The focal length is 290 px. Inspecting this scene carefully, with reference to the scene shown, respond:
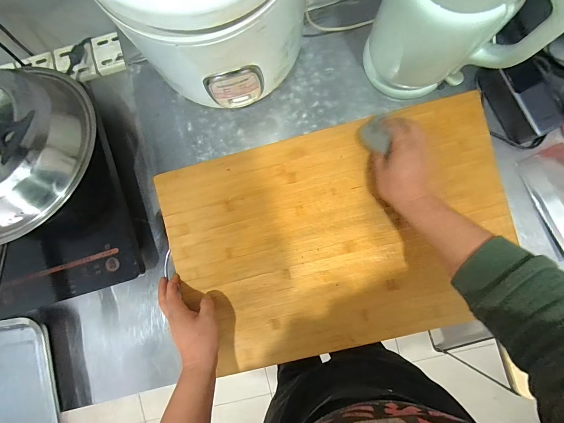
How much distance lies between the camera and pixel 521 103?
0.47m

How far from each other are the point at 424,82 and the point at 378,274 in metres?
0.33

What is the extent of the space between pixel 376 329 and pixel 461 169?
0.30 metres

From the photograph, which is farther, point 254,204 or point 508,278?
point 254,204

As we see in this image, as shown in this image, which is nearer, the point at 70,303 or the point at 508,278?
the point at 508,278

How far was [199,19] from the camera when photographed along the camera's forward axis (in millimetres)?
291

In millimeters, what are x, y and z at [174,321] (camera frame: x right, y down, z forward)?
(-162, 167, 429)

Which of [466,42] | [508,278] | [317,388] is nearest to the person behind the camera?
[508,278]

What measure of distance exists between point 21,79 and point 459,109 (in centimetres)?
69.7

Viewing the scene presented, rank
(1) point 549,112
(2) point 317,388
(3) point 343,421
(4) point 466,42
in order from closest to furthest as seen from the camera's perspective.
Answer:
1. (3) point 343,421
2. (4) point 466,42
3. (1) point 549,112
4. (2) point 317,388

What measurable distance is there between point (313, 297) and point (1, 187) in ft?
1.64

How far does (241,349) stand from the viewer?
0.49 m

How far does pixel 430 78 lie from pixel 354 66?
0.416 feet

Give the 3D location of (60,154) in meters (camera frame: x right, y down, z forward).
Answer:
(-0.349, -0.088, 0.456)

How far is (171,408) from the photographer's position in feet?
1.20

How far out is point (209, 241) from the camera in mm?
503

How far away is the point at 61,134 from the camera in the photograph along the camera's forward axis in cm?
45.4

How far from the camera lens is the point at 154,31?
12.23 inches

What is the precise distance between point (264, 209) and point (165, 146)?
218 millimetres

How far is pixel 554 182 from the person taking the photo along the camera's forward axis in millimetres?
503

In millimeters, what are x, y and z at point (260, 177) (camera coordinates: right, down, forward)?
(-38, -57, 505)

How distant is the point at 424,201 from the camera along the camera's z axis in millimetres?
405
